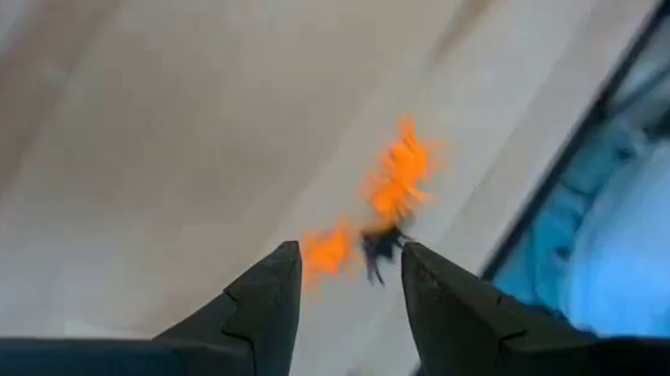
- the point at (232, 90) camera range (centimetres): 11
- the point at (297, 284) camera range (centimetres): 9
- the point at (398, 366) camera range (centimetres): 22
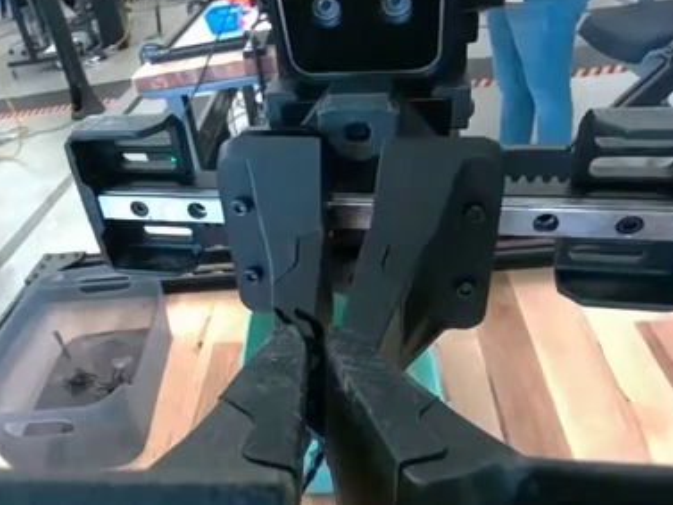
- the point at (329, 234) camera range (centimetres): 16
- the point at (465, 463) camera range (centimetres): 6
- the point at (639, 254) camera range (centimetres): 17
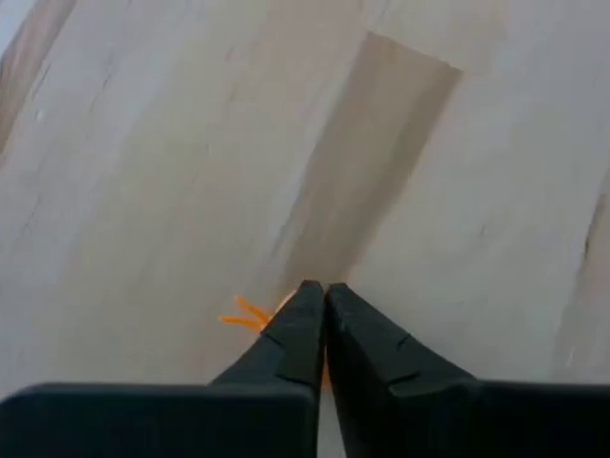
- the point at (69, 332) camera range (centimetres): 9
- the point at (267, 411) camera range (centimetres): 3
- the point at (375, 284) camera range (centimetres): 10
